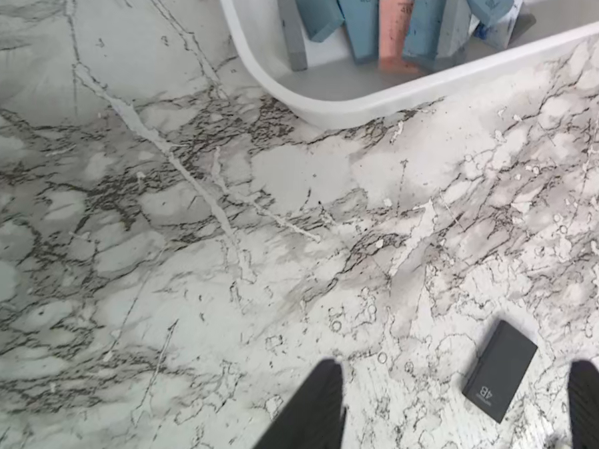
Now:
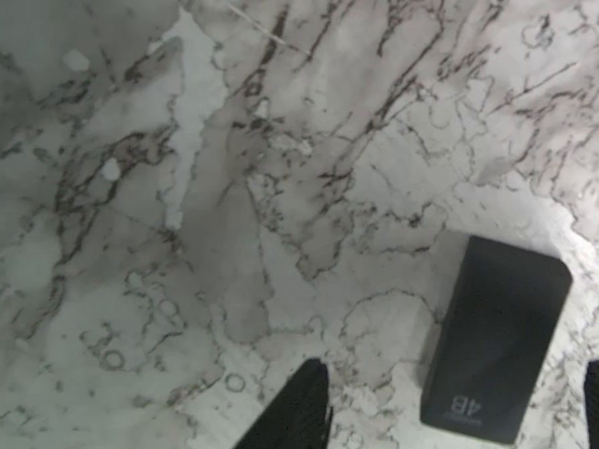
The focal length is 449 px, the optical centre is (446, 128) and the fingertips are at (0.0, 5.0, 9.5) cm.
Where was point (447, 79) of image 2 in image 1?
[507, 255]
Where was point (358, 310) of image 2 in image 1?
[447, 339]
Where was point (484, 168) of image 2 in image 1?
[511, 293]
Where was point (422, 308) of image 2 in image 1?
[473, 347]
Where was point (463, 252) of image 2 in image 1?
[496, 326]
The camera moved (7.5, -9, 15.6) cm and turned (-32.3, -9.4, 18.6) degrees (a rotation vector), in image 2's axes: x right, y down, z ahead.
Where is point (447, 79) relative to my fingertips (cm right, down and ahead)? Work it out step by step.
In image 1: (507, 255)
Lens distortion: small
Without the rotation = (507, 255) rotated by (32.3, 9.4, -18.6) degrees = (584, -42)
Parallax in x = 584 - 447 = 137 px
Pixels from centre = 584 - 446 = 138 px
Depth = (focal length · move right - pixels from centre · move ahead) / parallax = (449 · 7.5 - 138 · 15.6) / 137 = (3367.5 - 2152.8) / 137 = 1214.7 / 137 = 8.9 cm
Right of the camera = (x - centre x) · depth / focal length = (447 - 446) · 8.9 / 449 = 0.0 cm
Down from the camera = (y - centre y) · depth / focal length = (79 - 128) · 8.9 / 449 = -1.0 cm
From the fingertips = (right, down, depth) - fingertips = (0.0, -1.0, 8.9) - (0.0, 5.0, 9.5) = (0.0, -6.0, -0.6) cm
Would closing now pinch that exact spot? no
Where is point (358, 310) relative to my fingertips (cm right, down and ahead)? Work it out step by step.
In image 1: (447, 339)
Lens distortion: small
Without the rotation = (447, 339) rotated by (32.3, 9.4, -18.6) degrees = (542, 55)
Parallax in y = 55 - 310 = -255 px
Pixels from centre = 55 - 128 = -73 px
Depth = (focal length · move down - pixels from centre · move ahead) / parallax = (449 · (-9) - (-73) · 15.6) / (-255) = (-4041 - (-1138.8)) / (-255) = -2902.2 / (-255) = 11.4 cm
Right of the camera ≈ -2.2 cm
Down from the camera ≈ 4.3 cm
From the fingertips = (right, down, depth) - fingertips = (-2.2, 4.3, 11.4) - (0.0, 5.0, 9.5) = (-2.2, -0.7, 1.9) cm
Would closing now pinch that exact spot? no
